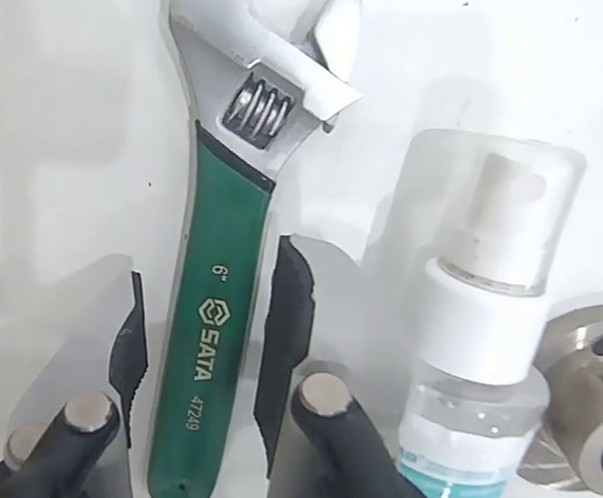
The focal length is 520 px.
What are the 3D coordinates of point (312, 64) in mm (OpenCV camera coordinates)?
(2, -38, 110)

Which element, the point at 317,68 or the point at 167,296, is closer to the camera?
the point at 317,68

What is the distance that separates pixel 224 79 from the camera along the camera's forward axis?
0.356 ft

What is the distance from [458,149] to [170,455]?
0.343 ft

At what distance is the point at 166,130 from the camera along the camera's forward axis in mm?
119

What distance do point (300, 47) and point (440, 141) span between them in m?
0.038

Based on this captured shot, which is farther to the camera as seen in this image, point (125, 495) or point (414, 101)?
point (414, 101)

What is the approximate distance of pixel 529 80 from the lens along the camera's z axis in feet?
0.402

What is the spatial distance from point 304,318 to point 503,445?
0.049 m

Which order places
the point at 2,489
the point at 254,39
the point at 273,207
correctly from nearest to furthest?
the point at 2,489, the point at 254,39, the point at 273,207

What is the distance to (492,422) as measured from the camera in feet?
0.354

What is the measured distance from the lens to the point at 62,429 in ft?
0.249

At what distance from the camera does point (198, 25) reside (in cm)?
10.6

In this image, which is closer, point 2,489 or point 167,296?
point 2,489

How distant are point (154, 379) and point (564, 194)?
110 millimetres

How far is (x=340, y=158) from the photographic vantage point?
4.92 inches

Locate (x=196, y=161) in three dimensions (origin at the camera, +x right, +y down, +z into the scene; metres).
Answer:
(-0.024, -0.020, 0.116)

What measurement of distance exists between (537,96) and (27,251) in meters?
0.128

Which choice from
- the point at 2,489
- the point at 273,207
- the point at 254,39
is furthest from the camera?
the point at 273,207

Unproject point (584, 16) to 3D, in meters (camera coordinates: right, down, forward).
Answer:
(0.059, -0.049, 0.119)

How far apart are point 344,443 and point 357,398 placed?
0.015 m

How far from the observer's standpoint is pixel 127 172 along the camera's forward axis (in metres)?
0.121

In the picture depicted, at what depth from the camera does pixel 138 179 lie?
0.122 m
